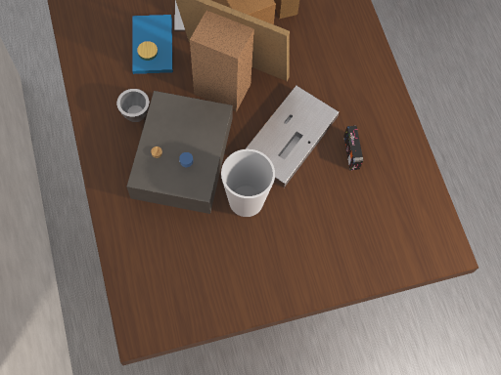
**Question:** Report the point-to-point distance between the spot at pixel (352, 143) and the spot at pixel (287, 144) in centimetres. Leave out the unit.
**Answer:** 9.7

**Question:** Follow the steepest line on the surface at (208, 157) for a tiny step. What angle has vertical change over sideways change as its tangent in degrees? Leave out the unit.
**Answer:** 0

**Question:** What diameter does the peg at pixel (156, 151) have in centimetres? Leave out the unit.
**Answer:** 1.5

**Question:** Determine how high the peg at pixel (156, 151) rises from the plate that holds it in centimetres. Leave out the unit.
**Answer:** 0.6

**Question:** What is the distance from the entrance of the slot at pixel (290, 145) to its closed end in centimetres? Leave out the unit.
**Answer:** 1.5

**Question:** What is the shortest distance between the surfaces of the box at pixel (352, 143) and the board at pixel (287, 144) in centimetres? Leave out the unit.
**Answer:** 2.5

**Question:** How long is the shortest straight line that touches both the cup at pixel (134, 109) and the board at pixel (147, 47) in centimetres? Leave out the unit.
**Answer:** 5.1

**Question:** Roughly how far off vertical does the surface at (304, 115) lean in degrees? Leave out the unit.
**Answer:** 90

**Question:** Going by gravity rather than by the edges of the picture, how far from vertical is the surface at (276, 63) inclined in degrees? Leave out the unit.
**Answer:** 11

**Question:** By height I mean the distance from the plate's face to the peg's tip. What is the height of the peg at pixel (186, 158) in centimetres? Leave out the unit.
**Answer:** 1.0

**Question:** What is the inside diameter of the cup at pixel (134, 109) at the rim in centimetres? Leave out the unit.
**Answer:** 3.8

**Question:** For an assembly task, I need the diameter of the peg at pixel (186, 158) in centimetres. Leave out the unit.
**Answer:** 1.9

